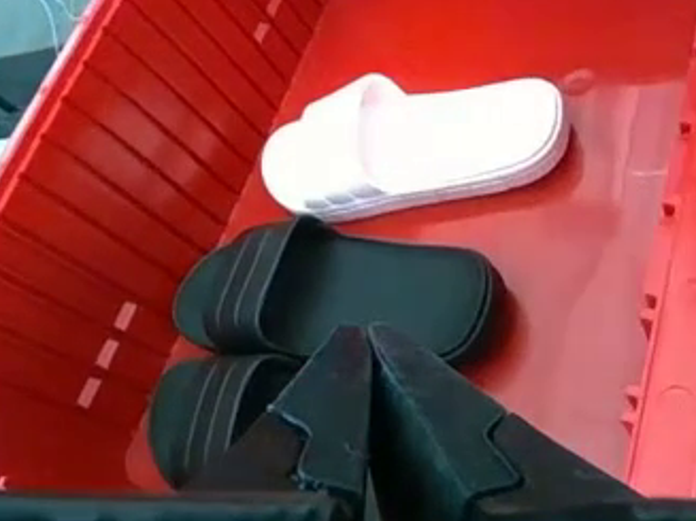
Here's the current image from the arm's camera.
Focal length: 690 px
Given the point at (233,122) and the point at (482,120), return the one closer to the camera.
point at (482,120)
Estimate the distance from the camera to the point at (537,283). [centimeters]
45.1
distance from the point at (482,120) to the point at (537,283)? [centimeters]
12.1
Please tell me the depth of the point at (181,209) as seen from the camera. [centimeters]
56.5
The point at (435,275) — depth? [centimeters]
44.9
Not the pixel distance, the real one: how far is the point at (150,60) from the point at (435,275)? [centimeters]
27.6
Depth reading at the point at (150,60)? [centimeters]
52.1
